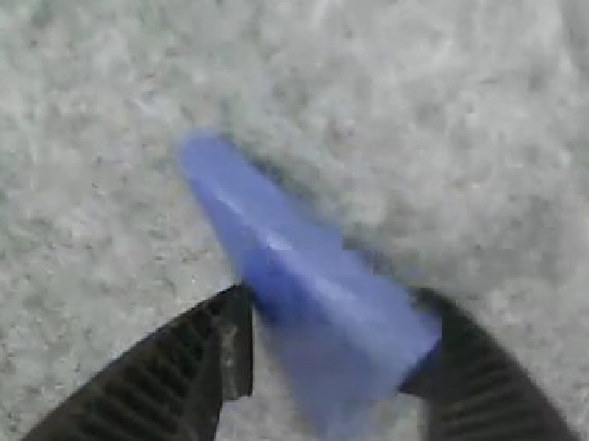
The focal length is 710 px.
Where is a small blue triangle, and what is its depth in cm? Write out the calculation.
Pixel: (366, 332)
Opposite edges: (191, 190), (392, 391)
Apparent size = √((392 - 191)² + (391 - 190)²) = 284 px
Physical size ≈ 4.4 cm
Distance = focal length · physical size / apparent size = 710 · 4.4 / 284 = 11.0 cm
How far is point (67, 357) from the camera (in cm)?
13.0
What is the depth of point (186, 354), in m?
0.105
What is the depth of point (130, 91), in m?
0.108
